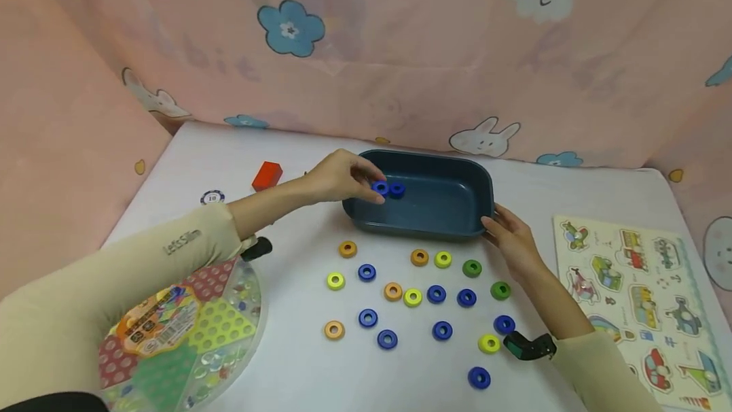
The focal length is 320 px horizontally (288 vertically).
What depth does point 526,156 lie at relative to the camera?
618 millimetres

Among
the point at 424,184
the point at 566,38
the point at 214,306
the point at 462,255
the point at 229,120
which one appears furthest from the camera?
the point at 229,120

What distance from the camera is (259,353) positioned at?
0.462 m

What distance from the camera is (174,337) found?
46.0 centimetres

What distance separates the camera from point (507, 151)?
61.3 cm

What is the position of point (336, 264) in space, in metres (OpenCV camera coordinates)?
(-0.047, 0.105, 0.529)

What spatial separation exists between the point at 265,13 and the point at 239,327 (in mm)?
468

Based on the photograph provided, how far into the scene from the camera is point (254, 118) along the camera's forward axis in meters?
0.639

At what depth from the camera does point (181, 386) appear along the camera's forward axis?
0.437 metres

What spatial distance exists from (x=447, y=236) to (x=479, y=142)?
20.3cm

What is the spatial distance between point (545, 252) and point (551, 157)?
0.215 m

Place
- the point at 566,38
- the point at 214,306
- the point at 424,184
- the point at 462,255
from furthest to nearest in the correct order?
the point at 424,184 → the point at 462,255 → the point at 214,306 → the point at 566,38

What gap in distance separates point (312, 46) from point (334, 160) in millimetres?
188

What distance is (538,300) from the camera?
0.398 metres

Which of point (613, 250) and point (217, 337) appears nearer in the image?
point (217, 337)

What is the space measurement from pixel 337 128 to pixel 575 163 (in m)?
0.475

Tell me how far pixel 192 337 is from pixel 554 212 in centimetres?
62.7

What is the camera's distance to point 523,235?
0.441 metres

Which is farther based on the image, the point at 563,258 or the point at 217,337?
the point at 563,258

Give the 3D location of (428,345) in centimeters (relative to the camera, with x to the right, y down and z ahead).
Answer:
(9.0, 22.3, 46.3)

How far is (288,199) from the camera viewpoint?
0.366m

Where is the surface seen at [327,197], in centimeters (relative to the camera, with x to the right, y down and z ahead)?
(-4.6, -1.2, 39.1)
